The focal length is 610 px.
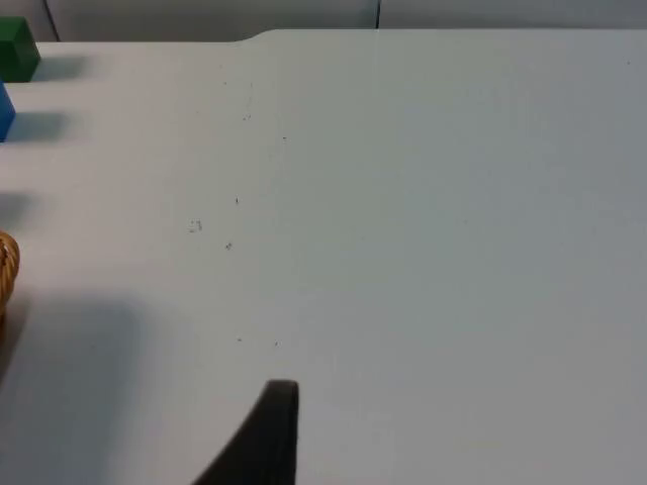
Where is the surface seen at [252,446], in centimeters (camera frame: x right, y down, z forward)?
(-1.0, 2.7, 9.0)

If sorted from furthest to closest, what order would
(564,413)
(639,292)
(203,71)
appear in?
1. (203,71)
2. (639,292)
3. (564,413)

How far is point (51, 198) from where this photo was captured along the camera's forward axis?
0.55 meters

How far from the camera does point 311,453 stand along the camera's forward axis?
1.292ft

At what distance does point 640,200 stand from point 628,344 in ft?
0.54

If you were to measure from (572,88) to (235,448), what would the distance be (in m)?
0.67

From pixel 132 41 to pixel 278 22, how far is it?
7.42 inches

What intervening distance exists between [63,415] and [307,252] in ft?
0.71

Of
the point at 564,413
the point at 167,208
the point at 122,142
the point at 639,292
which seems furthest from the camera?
the point at 122,142

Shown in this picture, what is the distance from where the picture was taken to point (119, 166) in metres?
0.58

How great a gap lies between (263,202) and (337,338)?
15.9 cm

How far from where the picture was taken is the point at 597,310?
18.49 inches

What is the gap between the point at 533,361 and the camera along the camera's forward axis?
0.44 m

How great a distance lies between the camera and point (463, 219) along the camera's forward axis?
53.4 centimetres

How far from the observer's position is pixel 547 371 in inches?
17.08

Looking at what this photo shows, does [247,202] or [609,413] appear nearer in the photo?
[609,413]

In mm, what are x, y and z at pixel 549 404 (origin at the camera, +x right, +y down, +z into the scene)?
(152, 97, 417)

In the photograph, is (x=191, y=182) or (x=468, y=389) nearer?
(x=468, y=389)

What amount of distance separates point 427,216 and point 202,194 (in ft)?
0.66

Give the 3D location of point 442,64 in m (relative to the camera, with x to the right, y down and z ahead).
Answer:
(0.134, -0.221, 0.696)

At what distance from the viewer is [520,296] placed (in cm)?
47.8

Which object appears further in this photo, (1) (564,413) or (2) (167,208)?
(2) (167,208)

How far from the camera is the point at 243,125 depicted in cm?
62.2
